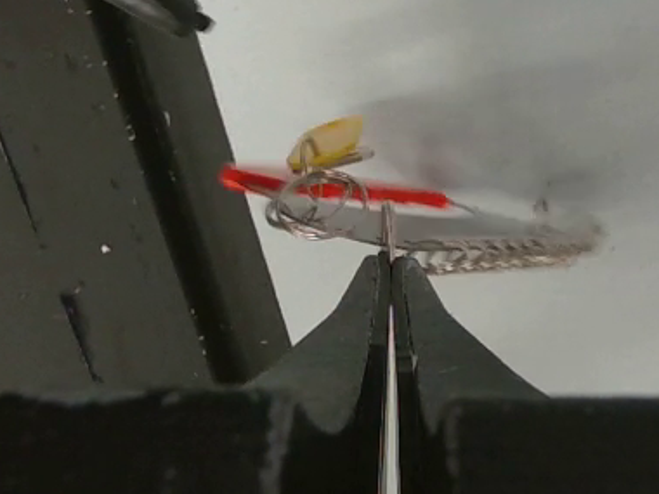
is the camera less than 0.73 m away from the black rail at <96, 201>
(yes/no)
yes
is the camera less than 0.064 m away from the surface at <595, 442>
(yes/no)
yes
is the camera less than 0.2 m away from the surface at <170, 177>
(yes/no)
no
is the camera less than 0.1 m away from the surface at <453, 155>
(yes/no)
no
